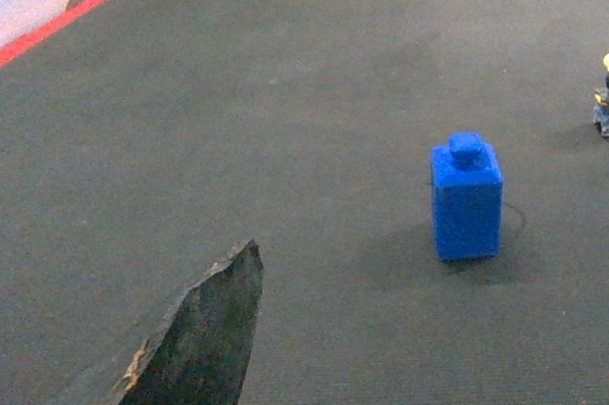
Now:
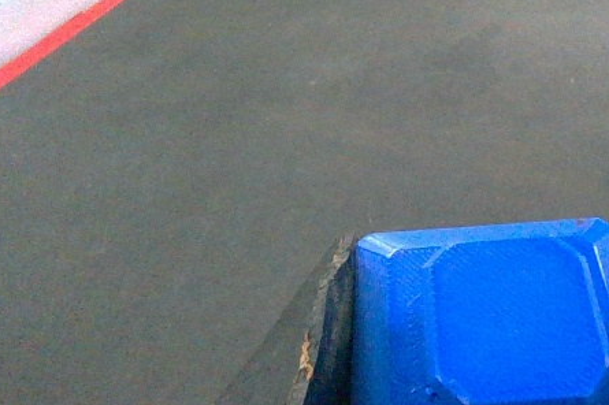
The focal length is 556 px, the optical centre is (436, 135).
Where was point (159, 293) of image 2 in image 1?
[148, 248]
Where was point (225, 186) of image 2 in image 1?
[199, 164]
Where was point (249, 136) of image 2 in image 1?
[216, 125]
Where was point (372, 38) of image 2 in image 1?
[323, 46]
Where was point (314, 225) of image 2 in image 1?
[287, 187]
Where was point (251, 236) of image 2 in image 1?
[229, 199]
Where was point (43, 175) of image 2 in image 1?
[12, 166]
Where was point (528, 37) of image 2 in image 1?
[463, 41]
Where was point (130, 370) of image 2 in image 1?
[130, 306]
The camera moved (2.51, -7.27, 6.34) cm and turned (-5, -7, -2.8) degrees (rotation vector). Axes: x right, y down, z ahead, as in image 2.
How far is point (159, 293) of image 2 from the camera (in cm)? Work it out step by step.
Match in image 1: (148, 248)
Lens distortion: small
With the camera's turn undone = (148, 248) rotated by (5, 7, 2.8) degrees = (229, 182)
Disparity in y = 182 − 293 = -111 px
Pixels from centre = 182 − 135 = 47 px
Depth = (focal length × move down − pixels from centre × move ahead) ÷ disparity = (556 × (-7.27) − 47 × 6.34) ÷ (-111) = (-4042.12 − 297.98) ÷ (-111) = -4340.1 ÷ (-111) = 39.1 cm
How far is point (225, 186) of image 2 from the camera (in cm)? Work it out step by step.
Match in image 1: (199, 164)
Lens distortion: small
With the camera's turn undone = (199, 164) rotated by (5, 7, 2.8) degrees = (276, 106)
Disparity in y = 106 − 186 = -80 px
Pixels from centre = 106 − 135 = -29 px
Depth = (focal length × move down − pixels from centre × move ahead) ÷ disparity = (556 × (-7.27) − (-29) × 6.34) ÷ (-80) = (-4042.12 − (-183.86)) ÷ (-80) = -3858.26 ÷ (-80) = 48.2 cm
